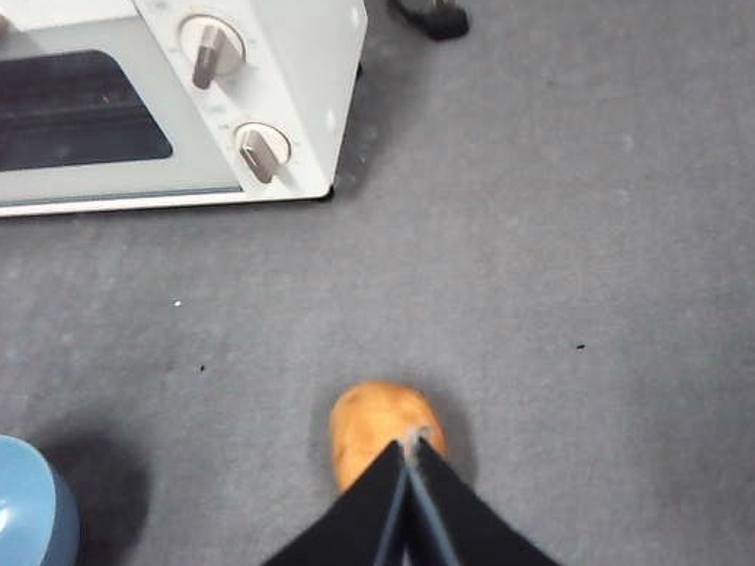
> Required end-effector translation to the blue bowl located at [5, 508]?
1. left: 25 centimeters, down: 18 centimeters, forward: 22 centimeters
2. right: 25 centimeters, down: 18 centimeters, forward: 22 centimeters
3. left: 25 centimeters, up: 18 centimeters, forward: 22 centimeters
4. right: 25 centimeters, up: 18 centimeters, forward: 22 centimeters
1
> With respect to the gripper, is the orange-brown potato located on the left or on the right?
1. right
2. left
2
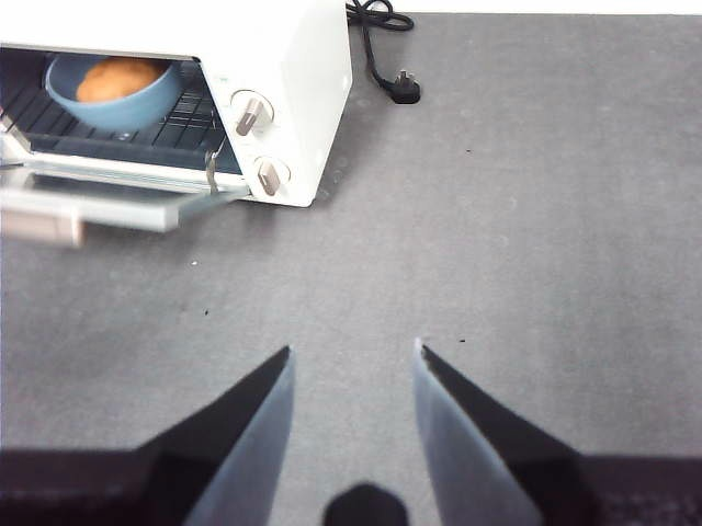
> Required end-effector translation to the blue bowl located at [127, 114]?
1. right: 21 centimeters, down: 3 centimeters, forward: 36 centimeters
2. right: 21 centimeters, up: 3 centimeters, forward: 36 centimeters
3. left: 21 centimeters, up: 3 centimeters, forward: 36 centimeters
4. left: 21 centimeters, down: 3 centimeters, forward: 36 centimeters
3
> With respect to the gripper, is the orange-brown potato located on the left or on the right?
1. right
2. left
2
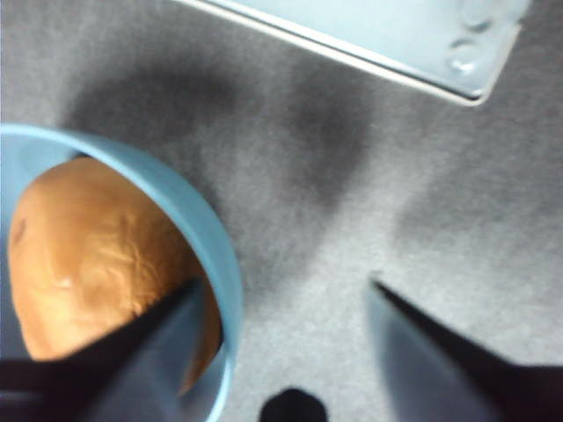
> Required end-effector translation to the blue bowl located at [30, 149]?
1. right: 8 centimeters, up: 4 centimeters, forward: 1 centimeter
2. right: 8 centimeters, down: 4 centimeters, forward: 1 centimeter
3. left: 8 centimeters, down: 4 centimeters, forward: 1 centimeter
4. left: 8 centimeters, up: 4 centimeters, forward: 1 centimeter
4
